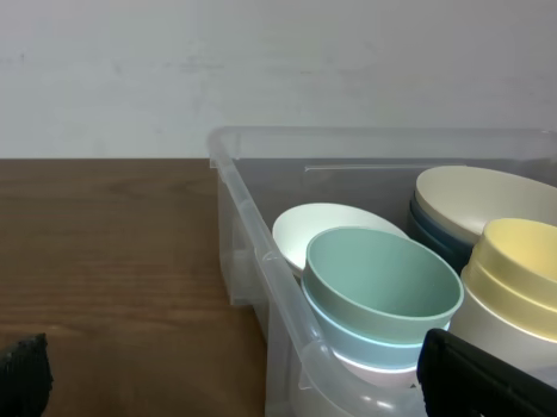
If this image were mirrored top-to-bottom, would the teal cup near column 382, row 284 then be to the left or right of the yellow cup near column 540, row 260?
left
If you cropped inward from the left edge of this photo, which would be cut off first, the yellow cup near column 540, row 260 or the teal cup near column 382, row 284?
the teal cup
